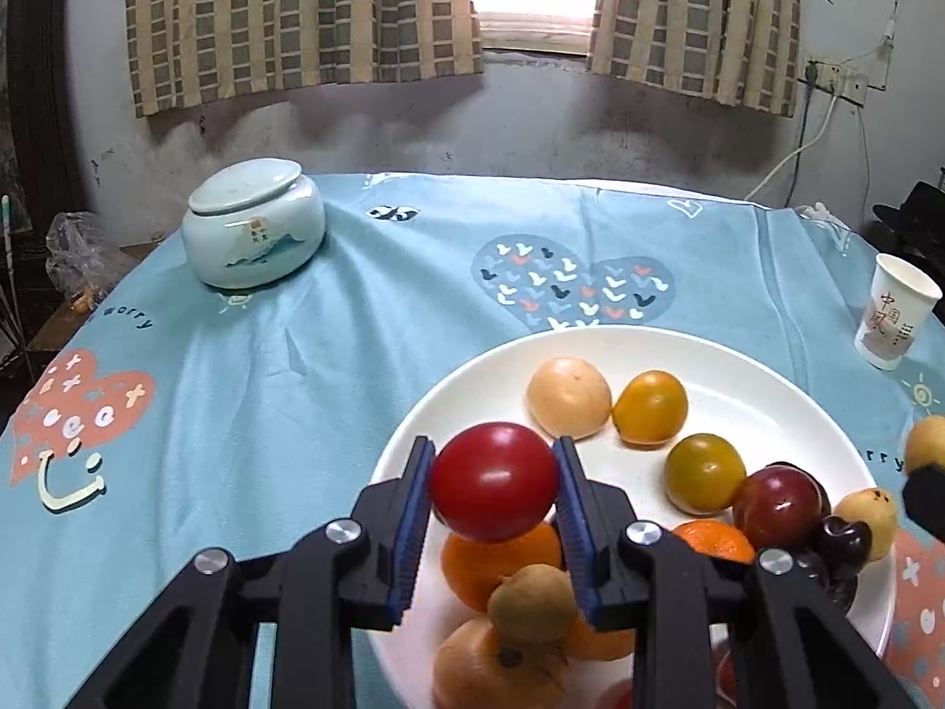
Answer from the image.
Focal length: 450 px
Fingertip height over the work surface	85 mm
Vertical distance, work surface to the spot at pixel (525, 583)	59 mm
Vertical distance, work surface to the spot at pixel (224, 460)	0 mm
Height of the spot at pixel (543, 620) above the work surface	54 mm
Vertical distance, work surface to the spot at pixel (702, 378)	16 mm
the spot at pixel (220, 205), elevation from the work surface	71 mm
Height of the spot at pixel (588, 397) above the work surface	29 mm
